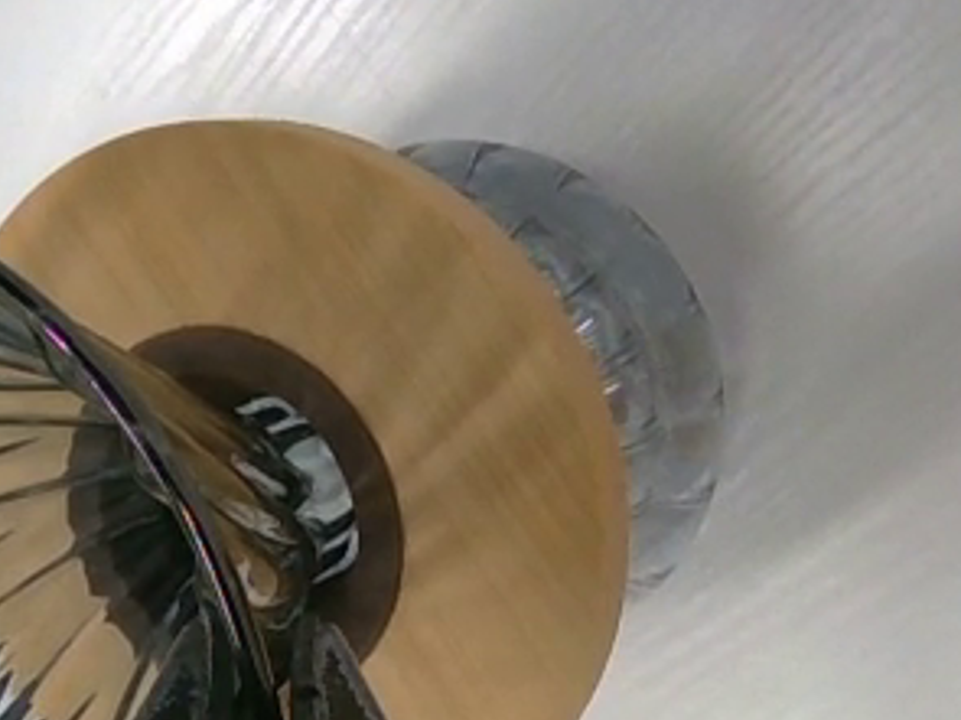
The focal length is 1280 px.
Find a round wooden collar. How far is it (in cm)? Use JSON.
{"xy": [281, 255], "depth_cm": 18.3}
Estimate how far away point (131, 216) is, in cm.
19.0
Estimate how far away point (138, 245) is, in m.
0.191
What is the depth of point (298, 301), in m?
0.183
